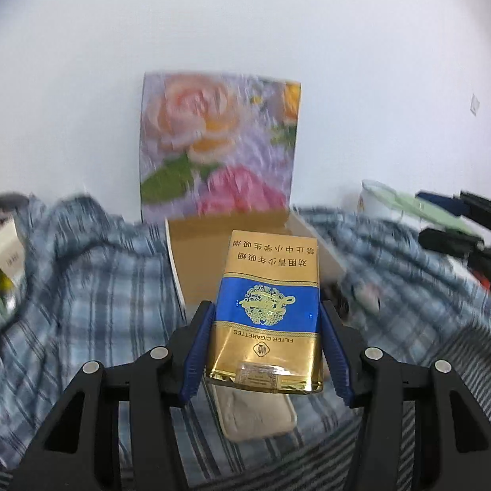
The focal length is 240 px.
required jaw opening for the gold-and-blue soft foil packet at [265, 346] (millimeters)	48
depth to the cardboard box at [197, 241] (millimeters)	401
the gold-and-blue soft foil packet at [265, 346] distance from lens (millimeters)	98
